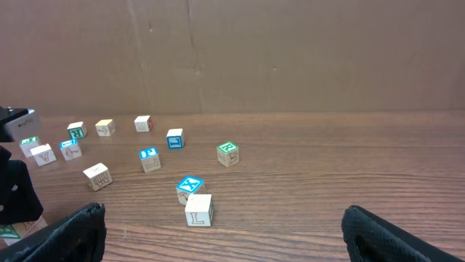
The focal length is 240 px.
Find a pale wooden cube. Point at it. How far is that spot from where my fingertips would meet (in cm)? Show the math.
Where the fingertips would meet: at (229, 216), depth ≈ 9.5 cm
Pale wooden cube: at (199, 207), depth ≈ 29.9 cm
Ahead = object depth - fingertip depth = 29.9 - 9.5 = 20.4 cm
Right of the fingertips ≈ -3.9 cm
Down from the fingertips ≈ 6.3 cm
Straight-line distance = sqrt(ahead^2 + right^2 + down^2) = sqrt(20.4^2 + (-3.9)^2 + 6.3^2) = 21.7 cm
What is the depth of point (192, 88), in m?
0.619
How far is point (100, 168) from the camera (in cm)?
39.0
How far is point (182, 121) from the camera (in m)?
0.611
